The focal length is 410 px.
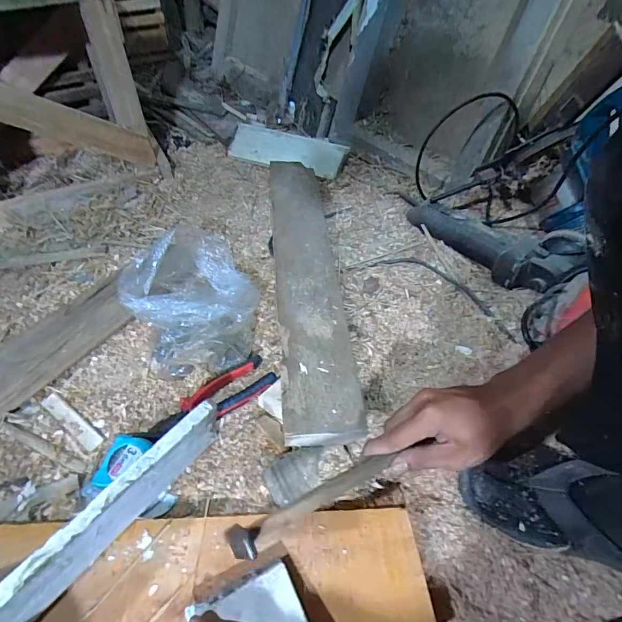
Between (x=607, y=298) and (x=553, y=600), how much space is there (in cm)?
34.1

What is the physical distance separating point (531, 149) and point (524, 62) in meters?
0.131

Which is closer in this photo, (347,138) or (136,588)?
(136,588)

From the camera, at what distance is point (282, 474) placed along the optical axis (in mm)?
441

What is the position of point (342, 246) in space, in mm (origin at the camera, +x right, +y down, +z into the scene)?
(55, -114, 715)

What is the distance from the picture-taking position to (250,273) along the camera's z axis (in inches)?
26.13

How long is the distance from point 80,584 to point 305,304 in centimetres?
39.2

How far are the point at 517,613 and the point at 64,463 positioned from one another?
506mm

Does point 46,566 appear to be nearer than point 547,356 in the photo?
Yes

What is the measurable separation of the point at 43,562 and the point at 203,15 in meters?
2.038

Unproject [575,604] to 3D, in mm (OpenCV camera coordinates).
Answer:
(263, 292, 403)

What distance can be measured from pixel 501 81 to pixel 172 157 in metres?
0.646

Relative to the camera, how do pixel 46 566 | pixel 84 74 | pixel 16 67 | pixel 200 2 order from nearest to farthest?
pixel 46 566
pixel 16 67
pixel 84 74
pixel 200 2

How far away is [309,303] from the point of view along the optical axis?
584 millimetres

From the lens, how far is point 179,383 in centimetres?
53.7

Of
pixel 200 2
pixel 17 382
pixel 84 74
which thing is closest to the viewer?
pixel 17 382

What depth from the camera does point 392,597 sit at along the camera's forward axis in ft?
1.199

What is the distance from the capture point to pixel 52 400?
52.2 centimetres

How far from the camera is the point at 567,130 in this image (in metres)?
0.606

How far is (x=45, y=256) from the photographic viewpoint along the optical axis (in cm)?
67.5

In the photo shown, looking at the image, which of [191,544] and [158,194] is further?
[158,194]

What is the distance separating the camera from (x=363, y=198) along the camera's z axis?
786mm

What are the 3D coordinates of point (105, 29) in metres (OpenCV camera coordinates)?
(-0.323, -0.443, 0.638)
